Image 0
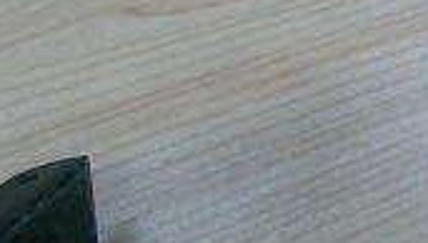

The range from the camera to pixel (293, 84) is 5.6 inches.
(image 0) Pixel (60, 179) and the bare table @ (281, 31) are 3.1 inches apart.
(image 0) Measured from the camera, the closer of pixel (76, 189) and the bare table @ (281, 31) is pixel (76, 189).
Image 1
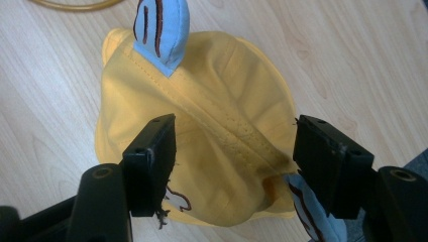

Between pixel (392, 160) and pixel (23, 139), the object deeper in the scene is pixel (392, 160).
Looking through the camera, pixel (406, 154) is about 11.0 inches away.
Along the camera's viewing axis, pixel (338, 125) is 10.3 inches out.
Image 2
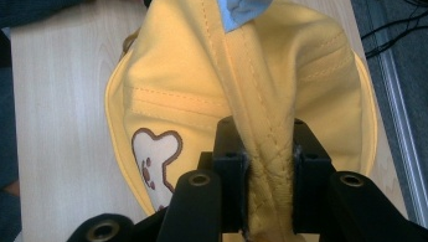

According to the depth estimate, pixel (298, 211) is 3.2 inches from the camera.
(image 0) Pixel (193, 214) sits 5.2 inches from the camera.
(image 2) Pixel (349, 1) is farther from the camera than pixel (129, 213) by 4.9 inches.
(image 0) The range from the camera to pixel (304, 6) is 5.9 inches.
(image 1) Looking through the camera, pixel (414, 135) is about 11.1 inches away.
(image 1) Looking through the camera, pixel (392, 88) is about 10.9 inches away.
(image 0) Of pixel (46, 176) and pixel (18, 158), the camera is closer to pixel (46, 176).
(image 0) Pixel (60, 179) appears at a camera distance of 3.6 inches.
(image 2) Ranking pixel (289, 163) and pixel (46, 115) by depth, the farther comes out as pixel (46, 115).
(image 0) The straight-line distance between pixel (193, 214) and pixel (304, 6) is 2.5 inches.
